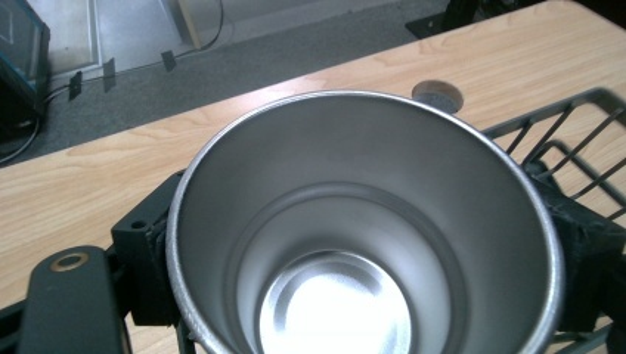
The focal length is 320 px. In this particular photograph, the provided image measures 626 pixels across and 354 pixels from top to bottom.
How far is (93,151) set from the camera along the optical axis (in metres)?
0.290

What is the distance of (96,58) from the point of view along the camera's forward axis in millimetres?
1463

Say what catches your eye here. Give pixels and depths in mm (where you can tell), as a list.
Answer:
- shiny steel cup (355, 236)
- disc (434, 93): 314 mm

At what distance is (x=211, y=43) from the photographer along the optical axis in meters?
1.472

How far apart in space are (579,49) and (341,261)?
0.392 m

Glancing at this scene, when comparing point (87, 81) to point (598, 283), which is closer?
point (598, 283)

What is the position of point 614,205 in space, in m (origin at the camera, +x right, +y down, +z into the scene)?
(0.229, 0.022, 0.241)

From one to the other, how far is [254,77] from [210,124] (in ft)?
3.598

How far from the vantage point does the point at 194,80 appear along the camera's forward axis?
1340mm

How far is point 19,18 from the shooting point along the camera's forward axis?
134.0 centimetres

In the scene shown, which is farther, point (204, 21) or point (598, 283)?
point (204, 21)

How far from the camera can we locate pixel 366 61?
1.127 feet

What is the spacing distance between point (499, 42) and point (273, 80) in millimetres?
1051

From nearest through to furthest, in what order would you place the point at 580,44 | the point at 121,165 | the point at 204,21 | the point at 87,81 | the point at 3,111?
the point at 121,165, the point at 580,44, the point at 3,111, the point at 87,81, the point at 204,21

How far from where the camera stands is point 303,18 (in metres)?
1.540

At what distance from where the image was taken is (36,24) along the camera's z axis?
1.435 m

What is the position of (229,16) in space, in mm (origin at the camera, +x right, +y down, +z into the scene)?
(-414, -795, 1578)

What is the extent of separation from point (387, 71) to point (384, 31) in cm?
127.6
